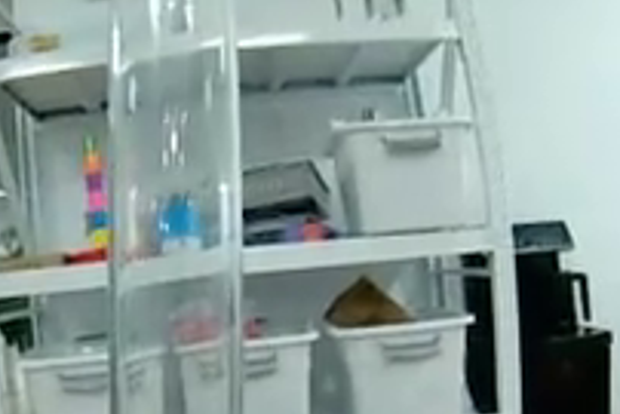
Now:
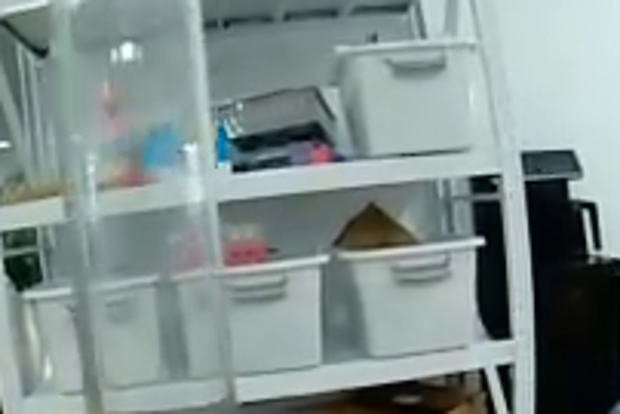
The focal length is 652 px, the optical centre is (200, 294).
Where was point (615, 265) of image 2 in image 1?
[604, 337]
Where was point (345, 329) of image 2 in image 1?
[333, 405]
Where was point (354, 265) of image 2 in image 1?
[344, 342]
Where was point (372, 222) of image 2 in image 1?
[363, 296]
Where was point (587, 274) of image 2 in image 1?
[576, 346]
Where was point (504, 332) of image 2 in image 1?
[492, 407]
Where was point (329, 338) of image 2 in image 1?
[318, 413]
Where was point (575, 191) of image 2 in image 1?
[566, 263]
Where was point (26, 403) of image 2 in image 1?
out of view
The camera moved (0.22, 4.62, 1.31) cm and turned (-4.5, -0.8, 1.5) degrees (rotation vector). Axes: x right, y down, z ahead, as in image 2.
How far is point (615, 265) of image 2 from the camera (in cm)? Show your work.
Same point in image 1: (604, 337)
Lens distortion: too large to triangulate
Depth ≈ 140.5 cm
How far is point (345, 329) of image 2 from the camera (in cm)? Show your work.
Same point in image 1: (333, 405)
Lens distortion: small
Without the rotation = (333, 405) rotated by (4.5, 0.8, -1.5) degrees = (343, 350)
Parallax in y = 350 - 329 = 21 px
Pixels from centre = 350 - 294 = 56 px
Depth = (focal length * move down - pixels from centre * move ahead) / parallax = (652 * 4.62 - 56 * 1.31) / 21 = (3012.24 - 73.36) / 21 = 2938.88 / 21 = 139.9 cm
